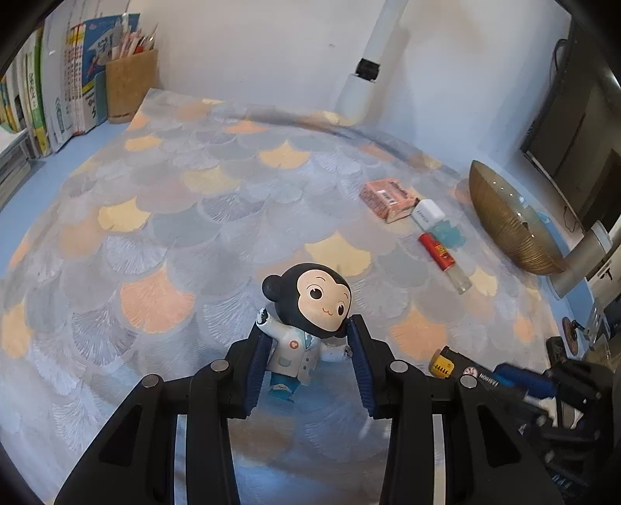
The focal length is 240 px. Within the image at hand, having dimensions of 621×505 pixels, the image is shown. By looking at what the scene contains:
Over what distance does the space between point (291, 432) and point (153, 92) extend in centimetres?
45.2

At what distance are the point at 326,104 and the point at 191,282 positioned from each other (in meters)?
0.375

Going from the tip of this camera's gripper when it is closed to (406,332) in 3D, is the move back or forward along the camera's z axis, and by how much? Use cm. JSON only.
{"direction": "forward", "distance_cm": 3.0}

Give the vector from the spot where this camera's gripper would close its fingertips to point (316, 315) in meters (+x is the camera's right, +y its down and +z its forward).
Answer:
(0.004, -0.011, -0.030)

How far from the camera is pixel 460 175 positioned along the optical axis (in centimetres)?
39.5

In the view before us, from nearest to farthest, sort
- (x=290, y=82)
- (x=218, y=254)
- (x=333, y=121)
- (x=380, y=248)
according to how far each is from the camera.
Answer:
(x=218, y=254), (x=380, y=248), (x=333, y=121), (x=290, y=82)

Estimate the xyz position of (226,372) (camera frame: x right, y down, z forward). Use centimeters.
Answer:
(-2.8, 3.9, 7.2)

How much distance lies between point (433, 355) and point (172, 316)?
183mm

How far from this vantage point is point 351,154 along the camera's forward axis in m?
0.284

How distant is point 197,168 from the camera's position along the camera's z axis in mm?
214

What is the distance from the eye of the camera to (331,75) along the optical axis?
0.316 metres

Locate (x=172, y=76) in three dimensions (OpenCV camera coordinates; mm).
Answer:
(-249, -337, 287)

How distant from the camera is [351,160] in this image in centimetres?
27.4

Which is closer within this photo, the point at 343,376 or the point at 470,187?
the point at 343,376

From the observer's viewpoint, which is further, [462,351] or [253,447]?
[462,351]

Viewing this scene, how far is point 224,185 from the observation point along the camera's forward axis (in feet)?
0.681

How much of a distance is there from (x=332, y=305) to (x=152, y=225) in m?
0.150

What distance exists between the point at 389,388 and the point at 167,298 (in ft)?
0.428

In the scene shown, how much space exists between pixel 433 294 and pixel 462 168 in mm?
422

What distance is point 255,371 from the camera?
0.079 m

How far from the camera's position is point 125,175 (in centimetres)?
18.3

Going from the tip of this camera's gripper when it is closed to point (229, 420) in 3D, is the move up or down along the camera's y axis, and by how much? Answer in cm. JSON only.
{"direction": "down", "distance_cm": 4.8}

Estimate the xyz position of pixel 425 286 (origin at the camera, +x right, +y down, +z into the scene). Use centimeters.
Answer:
(10.6, 2.5, 19.6)

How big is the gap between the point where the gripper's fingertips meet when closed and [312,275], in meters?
0.035

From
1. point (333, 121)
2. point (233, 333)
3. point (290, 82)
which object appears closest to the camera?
point (233, 333)

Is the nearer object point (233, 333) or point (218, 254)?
point (233, 333)

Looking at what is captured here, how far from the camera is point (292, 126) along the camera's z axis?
11.65 inches
